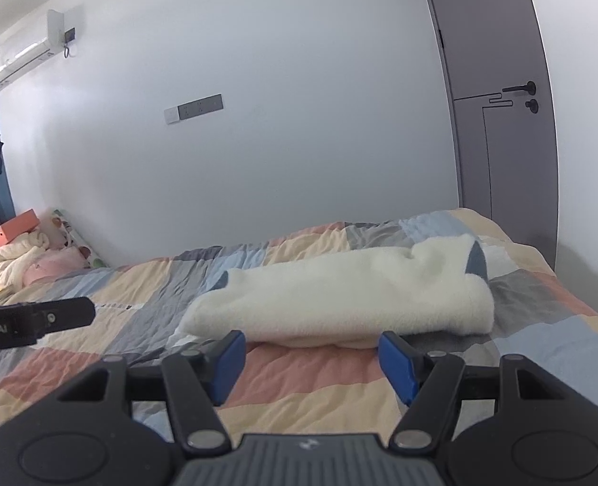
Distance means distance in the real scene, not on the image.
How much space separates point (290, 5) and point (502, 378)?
1.913m

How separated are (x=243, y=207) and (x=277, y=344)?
4.672ft

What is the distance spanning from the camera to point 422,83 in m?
1.634

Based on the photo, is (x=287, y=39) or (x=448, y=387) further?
(x=287, y=39)

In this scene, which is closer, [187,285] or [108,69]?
[187,285]

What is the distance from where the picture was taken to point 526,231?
43.30 inches

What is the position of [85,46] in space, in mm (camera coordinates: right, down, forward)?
(-1265, -1165, 1541)

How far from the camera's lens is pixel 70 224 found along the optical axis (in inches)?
74.42

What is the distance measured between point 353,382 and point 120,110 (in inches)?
74.63

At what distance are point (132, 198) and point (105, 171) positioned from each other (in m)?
0.239

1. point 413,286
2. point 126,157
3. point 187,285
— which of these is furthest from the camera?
point 126,157

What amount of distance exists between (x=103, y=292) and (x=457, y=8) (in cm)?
173.3

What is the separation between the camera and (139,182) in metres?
1.805

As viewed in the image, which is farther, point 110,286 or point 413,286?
point 110,286

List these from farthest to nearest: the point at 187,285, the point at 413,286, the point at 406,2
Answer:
1. the point at 406,2
2. the point at 187,285
3. the point at 413,286

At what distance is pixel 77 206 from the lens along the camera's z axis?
185.4 cm

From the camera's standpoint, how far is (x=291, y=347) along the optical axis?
1.576ft

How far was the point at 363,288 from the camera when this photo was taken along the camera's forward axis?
0.481 metres

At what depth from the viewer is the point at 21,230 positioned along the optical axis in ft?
5.430

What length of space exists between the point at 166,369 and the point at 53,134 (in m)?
2.320

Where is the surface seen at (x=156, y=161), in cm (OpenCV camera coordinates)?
(-77.8, -44.6, 177.0)

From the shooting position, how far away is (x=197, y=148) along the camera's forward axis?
175.1cm

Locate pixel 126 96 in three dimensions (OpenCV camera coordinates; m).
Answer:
(-0.956, -0.813, 1.654)
